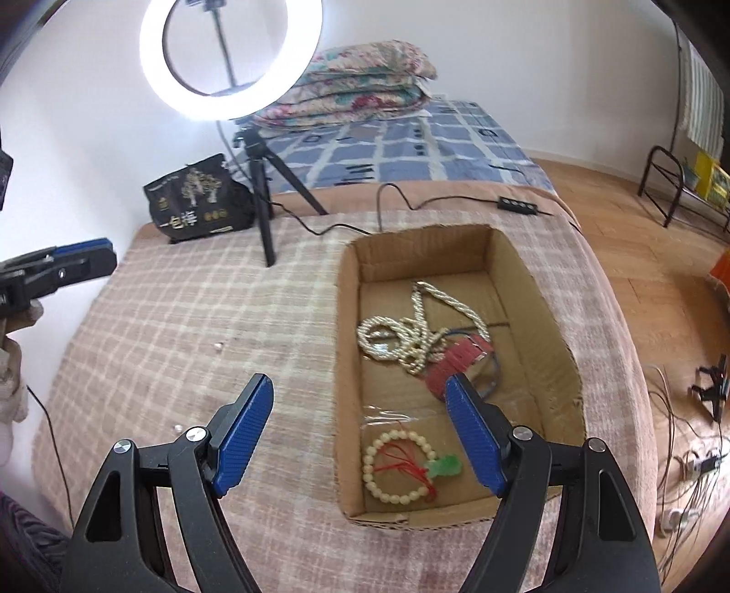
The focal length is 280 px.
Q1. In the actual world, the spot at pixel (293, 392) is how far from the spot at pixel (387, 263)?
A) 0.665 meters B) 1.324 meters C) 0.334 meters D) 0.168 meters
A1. D

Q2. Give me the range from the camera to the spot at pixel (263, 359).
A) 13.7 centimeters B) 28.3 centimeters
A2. B

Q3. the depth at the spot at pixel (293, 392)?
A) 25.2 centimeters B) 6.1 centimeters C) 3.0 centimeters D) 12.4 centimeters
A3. A

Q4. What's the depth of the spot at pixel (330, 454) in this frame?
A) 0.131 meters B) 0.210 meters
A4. B

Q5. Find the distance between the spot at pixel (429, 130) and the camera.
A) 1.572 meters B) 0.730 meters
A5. B

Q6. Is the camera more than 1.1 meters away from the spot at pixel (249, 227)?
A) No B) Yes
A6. A

